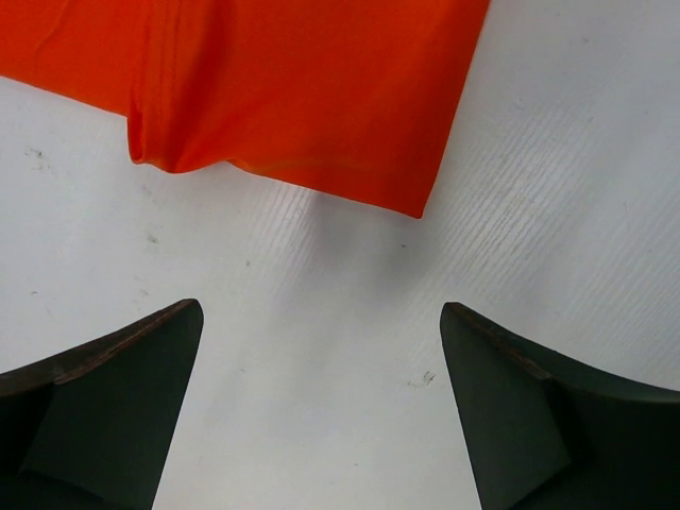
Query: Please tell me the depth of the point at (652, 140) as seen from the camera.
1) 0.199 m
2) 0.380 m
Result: 1) 0.199 m
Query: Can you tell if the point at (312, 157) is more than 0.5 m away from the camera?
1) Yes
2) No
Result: 2) No
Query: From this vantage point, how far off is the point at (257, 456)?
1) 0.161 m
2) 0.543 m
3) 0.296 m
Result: 3) 0.296 m
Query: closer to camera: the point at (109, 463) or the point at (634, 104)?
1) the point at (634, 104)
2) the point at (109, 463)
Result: 2) the point at (109, 463)
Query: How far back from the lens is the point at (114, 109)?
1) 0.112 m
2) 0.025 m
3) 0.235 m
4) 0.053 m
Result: 3) 0.235 m
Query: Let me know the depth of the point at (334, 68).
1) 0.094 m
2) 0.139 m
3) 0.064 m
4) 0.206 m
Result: 4) 0.206 m
